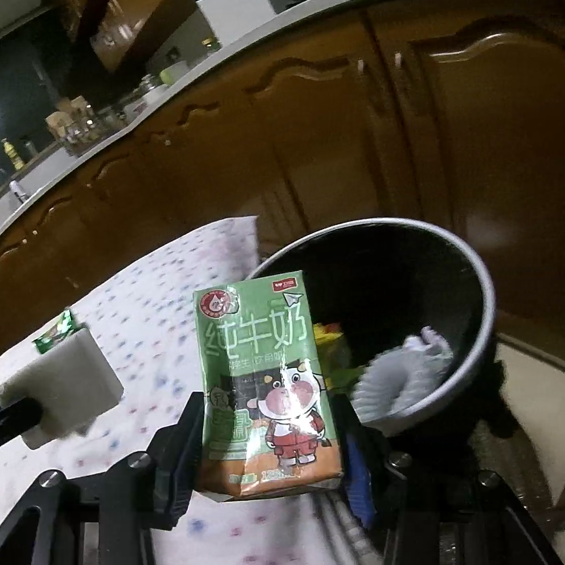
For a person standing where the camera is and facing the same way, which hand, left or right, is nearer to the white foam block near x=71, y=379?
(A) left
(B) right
(A)
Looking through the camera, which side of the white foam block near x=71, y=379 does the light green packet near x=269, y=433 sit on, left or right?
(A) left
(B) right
(B)
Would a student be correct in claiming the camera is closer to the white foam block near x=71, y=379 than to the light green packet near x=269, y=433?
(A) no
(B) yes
(A)
